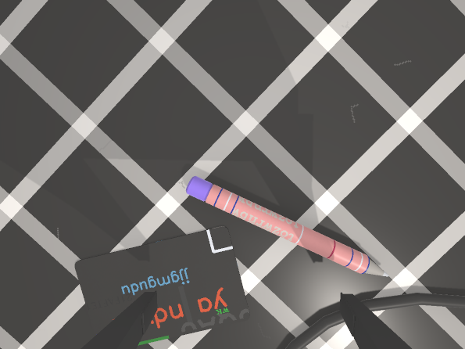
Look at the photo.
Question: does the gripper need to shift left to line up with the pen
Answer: no

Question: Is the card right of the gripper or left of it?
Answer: left

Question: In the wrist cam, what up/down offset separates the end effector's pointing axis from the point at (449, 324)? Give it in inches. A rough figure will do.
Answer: 1 down

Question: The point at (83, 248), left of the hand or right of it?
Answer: left

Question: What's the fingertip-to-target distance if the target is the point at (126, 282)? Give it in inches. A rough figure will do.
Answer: 3

